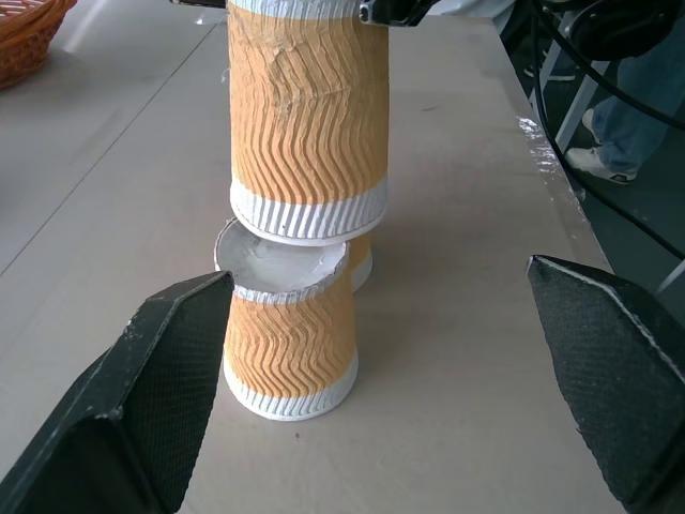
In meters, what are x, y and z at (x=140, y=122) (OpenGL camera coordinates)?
(-0.187, 0.124, -0.388)

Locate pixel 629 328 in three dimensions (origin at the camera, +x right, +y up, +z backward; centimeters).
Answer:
(4.5, -1.1, -6.6)

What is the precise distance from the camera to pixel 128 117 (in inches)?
15.49

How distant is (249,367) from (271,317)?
37 millimetres

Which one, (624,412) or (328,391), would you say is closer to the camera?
(624,412)

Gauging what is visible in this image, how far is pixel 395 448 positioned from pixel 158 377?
0.511 feet

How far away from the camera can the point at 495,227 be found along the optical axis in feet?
0.98

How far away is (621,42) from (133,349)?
1.192ft

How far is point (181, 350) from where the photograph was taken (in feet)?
0.24

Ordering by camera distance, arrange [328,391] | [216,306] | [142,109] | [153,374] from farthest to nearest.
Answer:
[142,109] > [328,391] > [216,306] > [153,374]

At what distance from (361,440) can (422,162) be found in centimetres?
23.5

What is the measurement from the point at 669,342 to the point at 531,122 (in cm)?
39.1

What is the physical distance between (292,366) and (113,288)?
14.1 centimetres

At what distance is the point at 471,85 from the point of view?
0.45m

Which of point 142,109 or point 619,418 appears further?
point 142,109

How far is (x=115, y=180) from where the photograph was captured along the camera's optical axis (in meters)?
0.33

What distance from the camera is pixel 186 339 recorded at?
0.07m

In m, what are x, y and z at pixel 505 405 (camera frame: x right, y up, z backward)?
(0.081, -0.074, -0.209)

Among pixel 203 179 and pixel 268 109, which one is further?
pixel 203 179

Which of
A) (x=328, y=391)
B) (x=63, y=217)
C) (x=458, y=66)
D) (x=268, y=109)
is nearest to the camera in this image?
(x=268, y=109)

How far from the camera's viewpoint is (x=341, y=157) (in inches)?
5.84

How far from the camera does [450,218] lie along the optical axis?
0.996ft

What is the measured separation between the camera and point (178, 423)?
7.0cm
